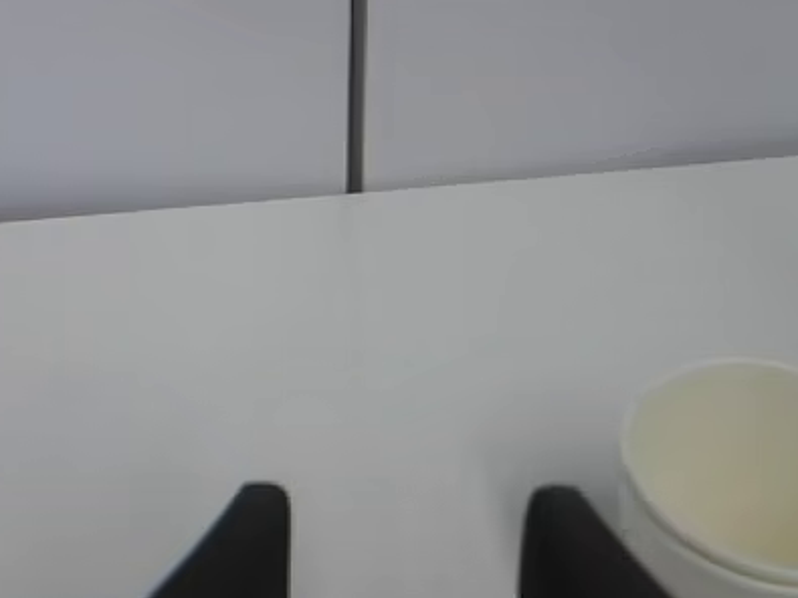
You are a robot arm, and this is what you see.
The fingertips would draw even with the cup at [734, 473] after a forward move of 15.0 cm.
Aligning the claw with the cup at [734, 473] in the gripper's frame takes 9.5 cm to the right and 8.7 cm down.
